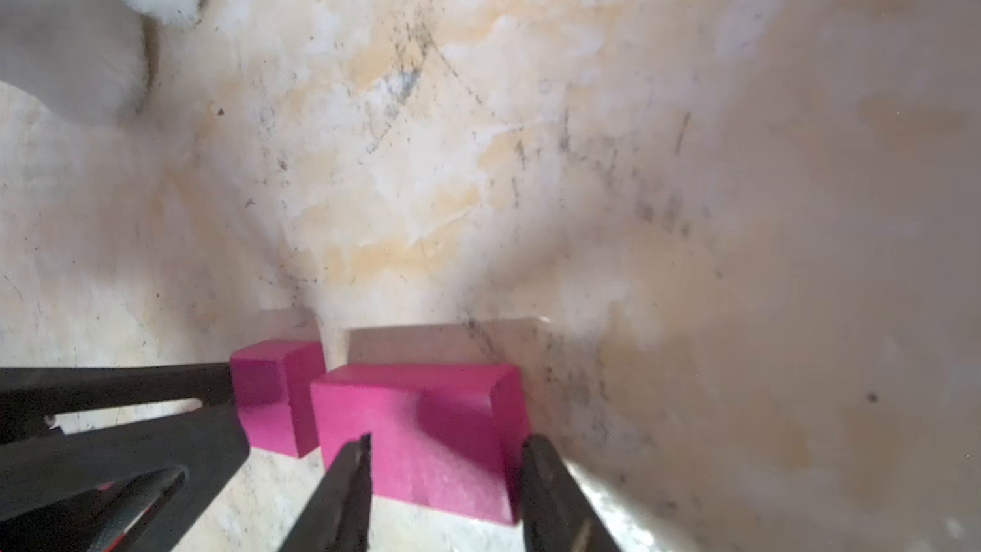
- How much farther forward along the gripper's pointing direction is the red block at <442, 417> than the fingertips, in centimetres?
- 1 cm
